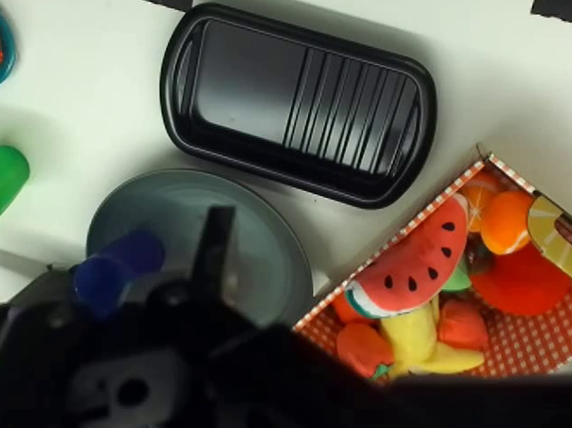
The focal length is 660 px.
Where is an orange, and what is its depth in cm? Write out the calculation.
Position in the image: (506, 223)
Opposite edges: (502, 255), (507, 191)
Apparent size = √((507 − 502)² + (255 − 191)²) = 64 px
Real size ≈ 5.3 cm
Distance = focal length × real size / apparent size = 660 × 5.3 / 64 = 54.7 cm
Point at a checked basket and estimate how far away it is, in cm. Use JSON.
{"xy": [548, 339], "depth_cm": 58.0}
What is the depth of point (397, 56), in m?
0.579
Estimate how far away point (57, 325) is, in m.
0.105
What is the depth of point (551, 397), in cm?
9.3
